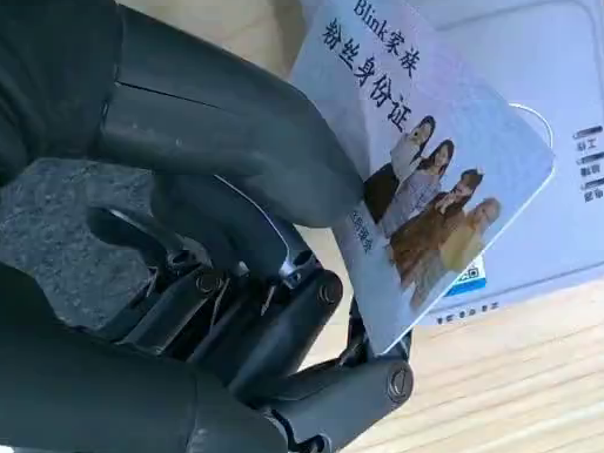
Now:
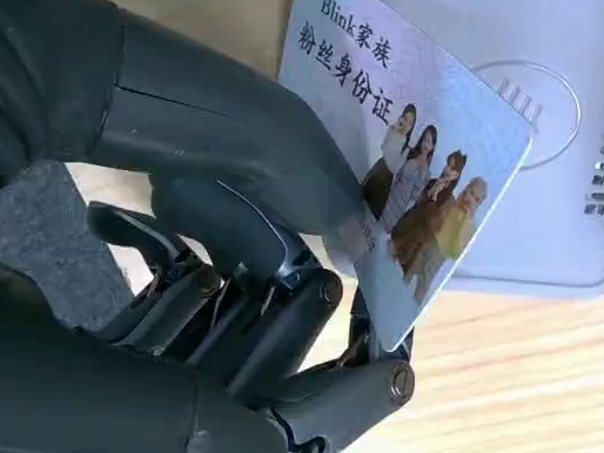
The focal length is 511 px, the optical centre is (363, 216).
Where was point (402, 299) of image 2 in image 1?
moved
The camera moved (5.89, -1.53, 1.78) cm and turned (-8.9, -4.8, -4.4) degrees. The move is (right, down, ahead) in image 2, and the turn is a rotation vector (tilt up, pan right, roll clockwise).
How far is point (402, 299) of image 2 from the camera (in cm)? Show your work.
Same point in image 1: it moved, so can't triangulate
Depth by eye: about 12.9 cm
